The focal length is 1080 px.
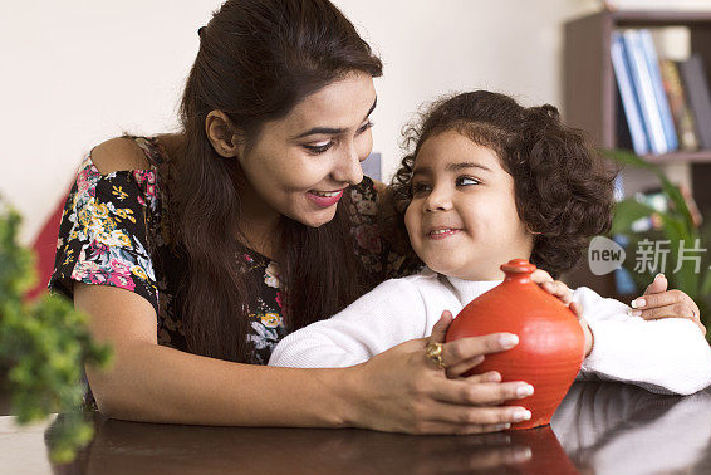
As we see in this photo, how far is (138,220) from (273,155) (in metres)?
0.22

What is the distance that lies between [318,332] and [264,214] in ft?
1.29

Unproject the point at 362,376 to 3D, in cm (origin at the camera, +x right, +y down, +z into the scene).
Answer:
(1, 15, 116)

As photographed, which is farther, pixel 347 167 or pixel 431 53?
pixel 431 53

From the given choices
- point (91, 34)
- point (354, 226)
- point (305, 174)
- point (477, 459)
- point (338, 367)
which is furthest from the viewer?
point (91, 34)

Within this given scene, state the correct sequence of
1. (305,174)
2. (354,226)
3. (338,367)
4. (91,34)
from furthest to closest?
(91,34), (354,226), (305,174), (338,367)

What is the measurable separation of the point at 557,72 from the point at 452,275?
7.77 feet

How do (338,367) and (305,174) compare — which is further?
(305,174)

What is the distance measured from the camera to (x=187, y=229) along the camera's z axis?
160 cm

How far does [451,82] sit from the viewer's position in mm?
3706

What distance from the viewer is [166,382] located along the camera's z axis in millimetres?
1244

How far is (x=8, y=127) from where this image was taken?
3333 mm

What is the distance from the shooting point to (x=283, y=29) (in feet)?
5.07

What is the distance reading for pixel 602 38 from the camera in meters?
3.48

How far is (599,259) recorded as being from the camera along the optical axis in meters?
3.34

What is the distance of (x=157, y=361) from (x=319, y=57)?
1.70 ft

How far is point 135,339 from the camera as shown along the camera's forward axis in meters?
1.36

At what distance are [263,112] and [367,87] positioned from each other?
0.16m

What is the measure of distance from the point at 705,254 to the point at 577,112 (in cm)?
75

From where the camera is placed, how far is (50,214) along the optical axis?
3316 mm

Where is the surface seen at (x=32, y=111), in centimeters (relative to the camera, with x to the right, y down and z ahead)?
(-100, -39, 335)

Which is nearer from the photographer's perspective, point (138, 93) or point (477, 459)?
point (477, 459)

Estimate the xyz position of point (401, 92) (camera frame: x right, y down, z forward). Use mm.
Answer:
(155, -491, 3648)
